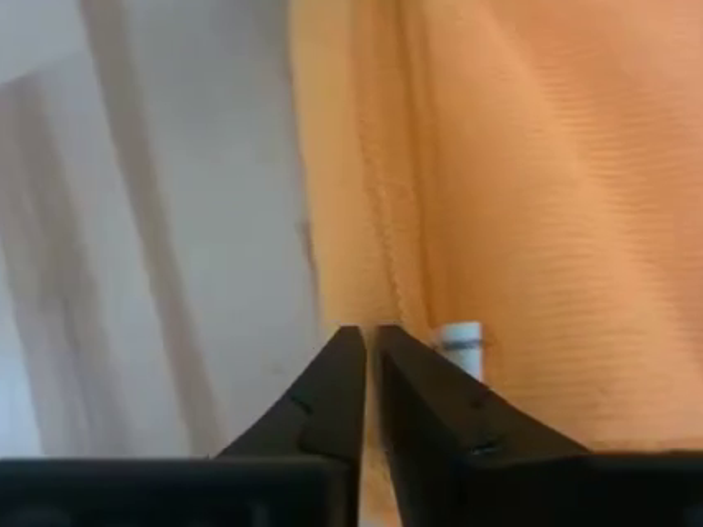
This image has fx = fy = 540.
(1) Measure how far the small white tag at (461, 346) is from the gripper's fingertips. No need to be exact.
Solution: 20 mm.
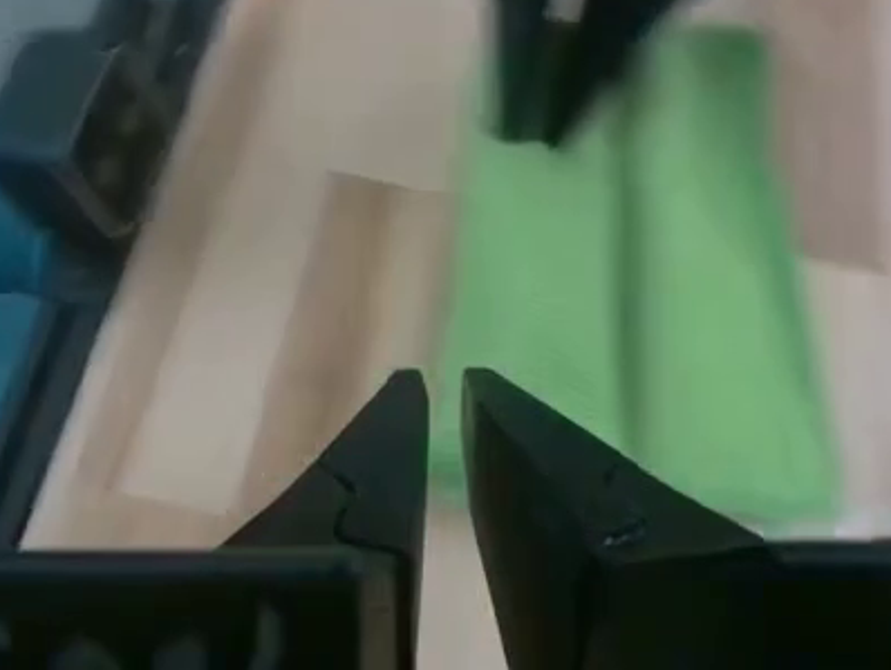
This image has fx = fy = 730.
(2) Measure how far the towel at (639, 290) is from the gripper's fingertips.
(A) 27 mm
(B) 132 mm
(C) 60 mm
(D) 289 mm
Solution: (B)
